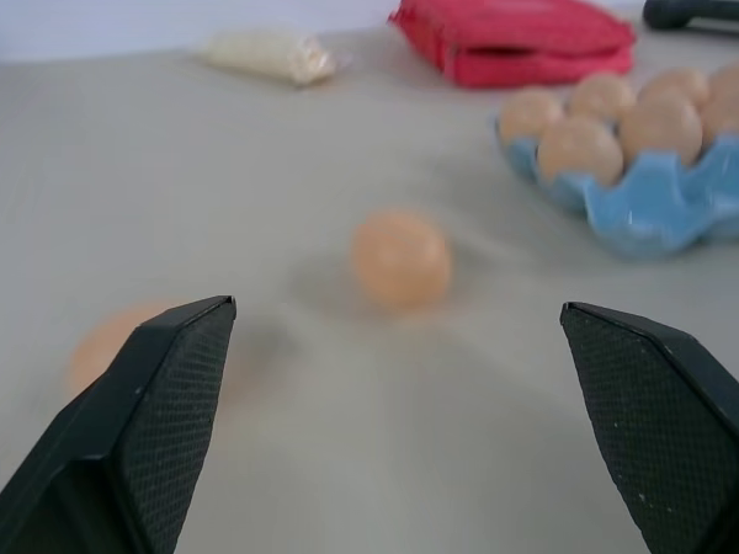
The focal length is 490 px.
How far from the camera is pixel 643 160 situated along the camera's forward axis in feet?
0.777

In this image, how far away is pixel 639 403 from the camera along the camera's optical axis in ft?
0.246

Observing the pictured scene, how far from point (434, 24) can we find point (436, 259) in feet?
1.254

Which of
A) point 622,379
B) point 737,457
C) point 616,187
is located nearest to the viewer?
point 737,457

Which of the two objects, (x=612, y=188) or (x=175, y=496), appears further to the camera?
(x=612, y=188)

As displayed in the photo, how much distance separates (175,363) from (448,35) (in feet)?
1.508

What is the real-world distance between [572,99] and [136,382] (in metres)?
0.307

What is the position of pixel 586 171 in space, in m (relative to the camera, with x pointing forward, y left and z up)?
(0.242, -0.108, 0.053)

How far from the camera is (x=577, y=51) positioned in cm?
44.1

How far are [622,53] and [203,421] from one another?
525mm

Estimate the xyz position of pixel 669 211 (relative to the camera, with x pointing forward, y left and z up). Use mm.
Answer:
(224, -139, 31)

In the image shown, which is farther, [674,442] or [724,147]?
[724,147]

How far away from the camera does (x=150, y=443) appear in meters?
0.063

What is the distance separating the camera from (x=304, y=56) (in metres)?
0.474

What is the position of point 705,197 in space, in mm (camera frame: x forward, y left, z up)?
(232, -161, 38)

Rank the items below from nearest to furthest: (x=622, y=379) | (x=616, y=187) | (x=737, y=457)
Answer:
(x=737, y=457)
(x=622, y=379)
(x=616, y=187)

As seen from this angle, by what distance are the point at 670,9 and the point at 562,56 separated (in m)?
0.263

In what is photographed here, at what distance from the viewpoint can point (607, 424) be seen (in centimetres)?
8.4

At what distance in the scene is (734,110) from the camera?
0.837 feet

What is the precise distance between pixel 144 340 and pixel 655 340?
7.8cm

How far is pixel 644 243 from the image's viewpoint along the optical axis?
0.712ft

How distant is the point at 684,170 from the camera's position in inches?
9.43

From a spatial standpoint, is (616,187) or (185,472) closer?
(185,472)
